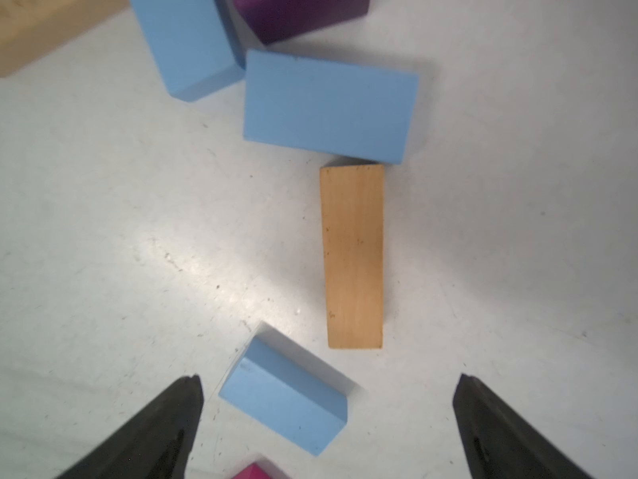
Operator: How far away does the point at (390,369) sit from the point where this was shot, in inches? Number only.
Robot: 5.3
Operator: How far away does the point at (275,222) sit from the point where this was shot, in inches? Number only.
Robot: 4.8
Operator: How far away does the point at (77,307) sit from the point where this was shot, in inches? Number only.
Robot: 5.7
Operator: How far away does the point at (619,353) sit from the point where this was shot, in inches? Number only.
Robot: 4.7
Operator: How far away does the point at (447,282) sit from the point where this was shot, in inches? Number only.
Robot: 4.7
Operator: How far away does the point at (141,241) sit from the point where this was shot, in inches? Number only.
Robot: 5.2
